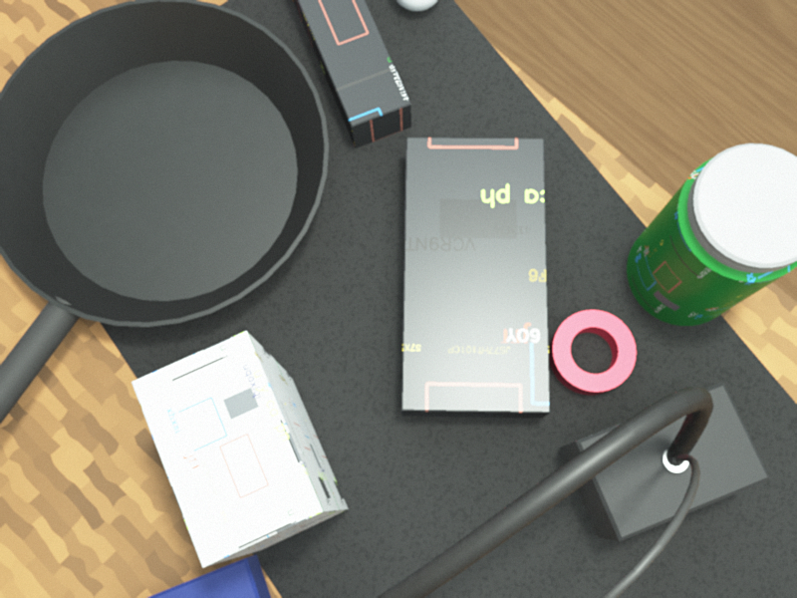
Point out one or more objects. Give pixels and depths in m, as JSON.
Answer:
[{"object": "jar", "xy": [718, 236], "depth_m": 0.450}, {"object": "box", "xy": [237, 448], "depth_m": 0.416}]

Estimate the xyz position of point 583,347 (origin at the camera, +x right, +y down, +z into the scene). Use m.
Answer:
(0.127, 0.033, 0.585)

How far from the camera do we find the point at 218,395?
1.385 feet

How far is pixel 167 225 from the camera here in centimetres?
60.7

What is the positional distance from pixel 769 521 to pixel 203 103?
1.609ft

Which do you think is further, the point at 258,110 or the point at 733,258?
the point at 258,110

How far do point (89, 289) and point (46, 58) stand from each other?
169 millimetres

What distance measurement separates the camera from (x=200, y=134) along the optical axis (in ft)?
2.046

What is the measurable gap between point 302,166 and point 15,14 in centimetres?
26.4

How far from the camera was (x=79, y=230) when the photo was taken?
608mm

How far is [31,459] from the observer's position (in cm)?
57.5

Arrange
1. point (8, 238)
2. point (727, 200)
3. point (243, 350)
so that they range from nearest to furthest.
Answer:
1. point (243, 350)
2. point (727, 200)
3. point (8, 238)

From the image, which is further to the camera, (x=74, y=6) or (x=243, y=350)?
(x=74, y=6)

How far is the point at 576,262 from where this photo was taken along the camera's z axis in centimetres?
59.9

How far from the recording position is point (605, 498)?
49.8 cm

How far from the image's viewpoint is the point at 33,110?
0.608 metres

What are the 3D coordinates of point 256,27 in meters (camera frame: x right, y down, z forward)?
(-0.100, -0.191, 0.597)

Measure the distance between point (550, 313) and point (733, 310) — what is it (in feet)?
0.417
